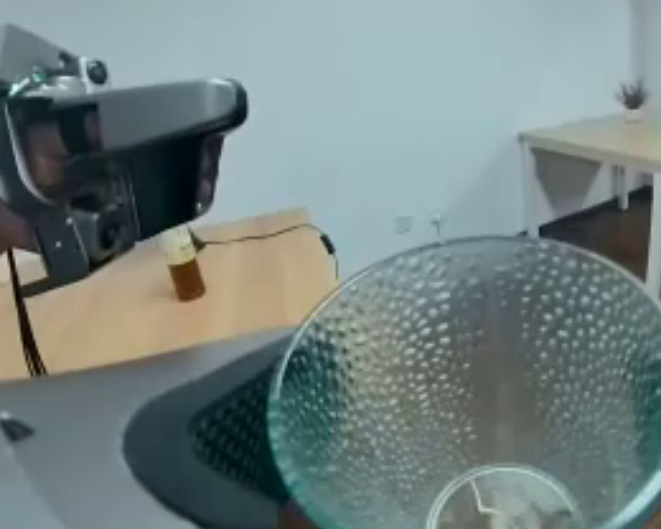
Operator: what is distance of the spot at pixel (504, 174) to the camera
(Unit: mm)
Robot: It's 1965 millimeters away.
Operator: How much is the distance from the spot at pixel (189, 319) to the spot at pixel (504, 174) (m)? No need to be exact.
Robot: The distance is about 1.80 meters.
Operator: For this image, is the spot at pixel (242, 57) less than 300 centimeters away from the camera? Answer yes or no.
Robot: Yes
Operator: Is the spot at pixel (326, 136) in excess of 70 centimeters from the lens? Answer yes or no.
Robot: Yes
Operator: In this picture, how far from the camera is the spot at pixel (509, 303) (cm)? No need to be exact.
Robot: Somewhere near 9 centimeters.
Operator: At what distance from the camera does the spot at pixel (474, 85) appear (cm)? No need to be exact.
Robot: About 172 centimeters from the camera.
